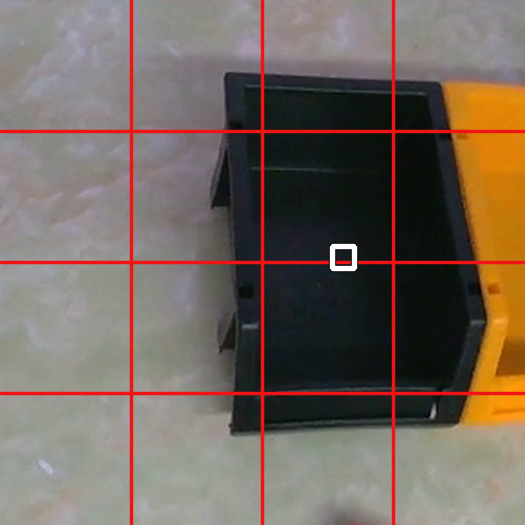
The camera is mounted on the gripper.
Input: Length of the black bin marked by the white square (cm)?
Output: 18.1 centimeters
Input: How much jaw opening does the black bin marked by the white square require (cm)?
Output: 11.9 centimeters
